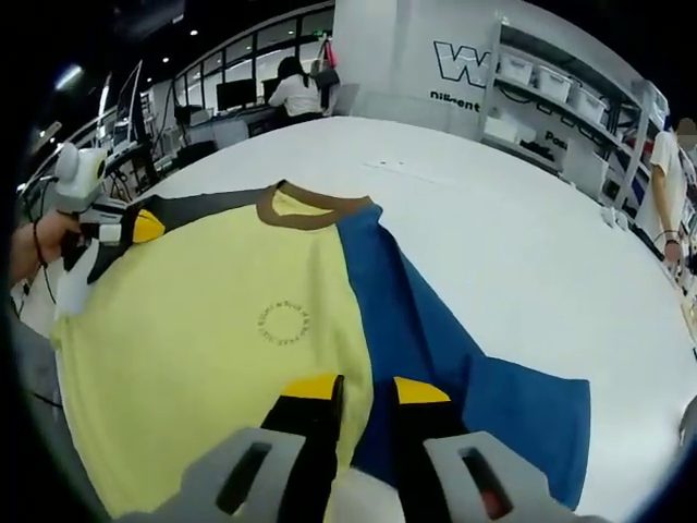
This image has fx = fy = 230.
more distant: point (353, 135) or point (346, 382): point (353, 135)
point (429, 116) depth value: 0.83m
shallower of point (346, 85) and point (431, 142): point (431, 142)
